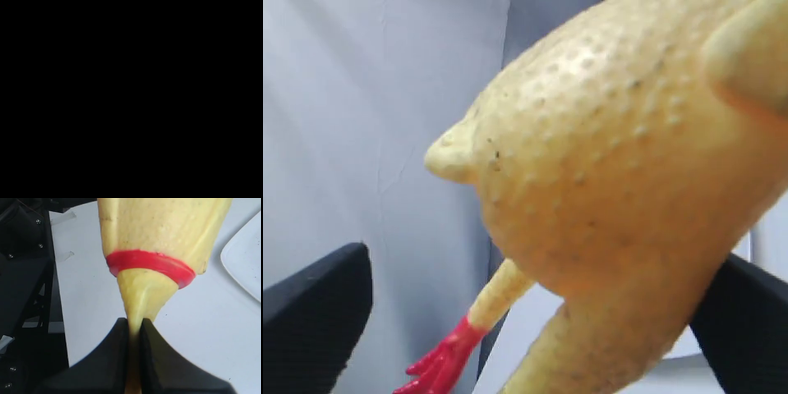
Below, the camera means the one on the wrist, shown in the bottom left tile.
Where along the depth axis is the point at [6, 266], counting from the camera? Measure in meters. Just the number.
0.463

How far are the point at [251, 360] and the point at [6, 266] from each other? Measure in meters. Just the number.
0.511

Say how far the point at [72, 266] is from the point at [38, 248]. Measure in meters. Just the number.
0.088

